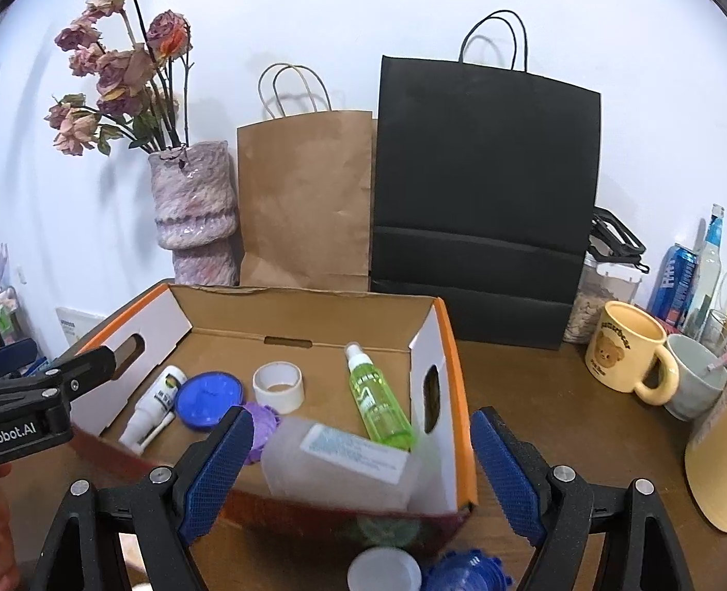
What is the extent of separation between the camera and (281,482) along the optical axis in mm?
131

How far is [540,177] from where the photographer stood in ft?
0.922

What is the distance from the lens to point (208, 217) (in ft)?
1.284

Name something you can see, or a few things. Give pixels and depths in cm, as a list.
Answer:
- translucent bottle (338, 466): 14.2 cm
- white cap (382, 577): 12.1 cm

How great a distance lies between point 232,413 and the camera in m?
0.099

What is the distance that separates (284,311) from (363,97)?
305 mm

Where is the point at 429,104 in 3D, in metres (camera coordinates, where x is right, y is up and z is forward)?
(0.067, 0.199, 0.281)

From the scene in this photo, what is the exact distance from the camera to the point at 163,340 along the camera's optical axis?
311 mm

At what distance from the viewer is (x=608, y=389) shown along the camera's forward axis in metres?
0.273

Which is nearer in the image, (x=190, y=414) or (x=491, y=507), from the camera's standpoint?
(x=491, y=507)

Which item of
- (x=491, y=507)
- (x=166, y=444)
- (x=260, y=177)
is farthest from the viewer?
(x=260, y=177)

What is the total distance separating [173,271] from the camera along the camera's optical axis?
0.558 m

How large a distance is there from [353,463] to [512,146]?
317mm

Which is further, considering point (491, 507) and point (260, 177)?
point (260, 177)

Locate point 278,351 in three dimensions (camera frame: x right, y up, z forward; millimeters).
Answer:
(-94, -61, 336)

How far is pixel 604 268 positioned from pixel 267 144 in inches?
17.88

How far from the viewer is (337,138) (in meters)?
0.357

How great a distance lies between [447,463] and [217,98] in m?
0.558
